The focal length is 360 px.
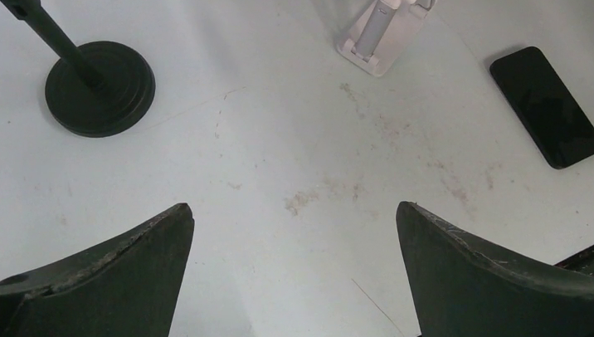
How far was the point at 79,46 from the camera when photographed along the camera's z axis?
0.395 metres

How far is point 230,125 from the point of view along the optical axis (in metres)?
0.391

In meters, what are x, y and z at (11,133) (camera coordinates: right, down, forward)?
(-0.303, -0.037, 0.374)

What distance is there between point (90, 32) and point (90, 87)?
8.7cm

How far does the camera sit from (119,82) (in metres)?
0.382

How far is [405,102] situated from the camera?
0.412 meters

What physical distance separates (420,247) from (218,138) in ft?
0.984

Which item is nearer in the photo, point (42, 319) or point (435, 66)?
point (42, 319)

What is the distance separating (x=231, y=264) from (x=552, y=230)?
34.0 centimetres

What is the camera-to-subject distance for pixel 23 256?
1.116 feet

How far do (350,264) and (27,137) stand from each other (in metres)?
0.363

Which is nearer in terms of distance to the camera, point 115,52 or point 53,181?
point 53,181

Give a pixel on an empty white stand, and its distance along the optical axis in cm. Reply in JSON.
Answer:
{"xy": [387, 17], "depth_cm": 36.0}

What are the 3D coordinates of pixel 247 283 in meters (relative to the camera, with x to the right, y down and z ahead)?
(-0.048, 0.111, 0.345)

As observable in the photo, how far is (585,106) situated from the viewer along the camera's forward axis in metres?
0.425

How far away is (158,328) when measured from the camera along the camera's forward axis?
0.374 feet

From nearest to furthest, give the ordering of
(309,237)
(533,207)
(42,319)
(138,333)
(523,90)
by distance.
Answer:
(42,319) → (138,333) → (309,237) → (533,207) → (523,90)

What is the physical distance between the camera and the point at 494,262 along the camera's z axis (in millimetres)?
82
